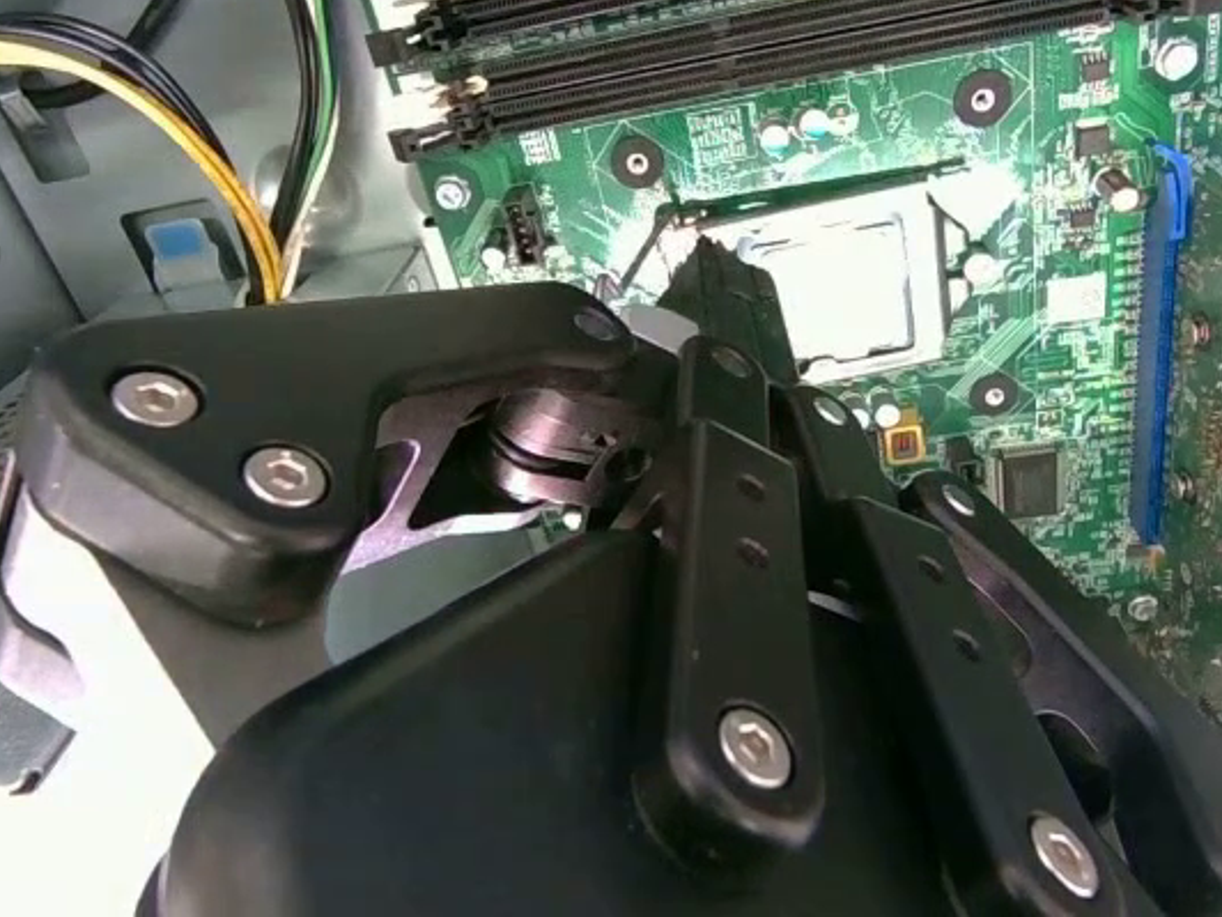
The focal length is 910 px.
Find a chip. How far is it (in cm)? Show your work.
Location: (1023, 474)
Endpoints: (993, 484), (1059, 481)
Size in the image = sqrt((1059 - 993)^2 + (484 - 481)^2) = 66 px
Real size ≈ 1.7 cm
Depth = focal length * real size / size in the image = 910 * 1.7 / 66 = 23.4 cm
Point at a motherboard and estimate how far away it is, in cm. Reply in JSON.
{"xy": [942, 65], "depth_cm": 19.0}
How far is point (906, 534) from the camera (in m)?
0.10
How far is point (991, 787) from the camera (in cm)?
7.0
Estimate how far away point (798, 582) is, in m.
0.08
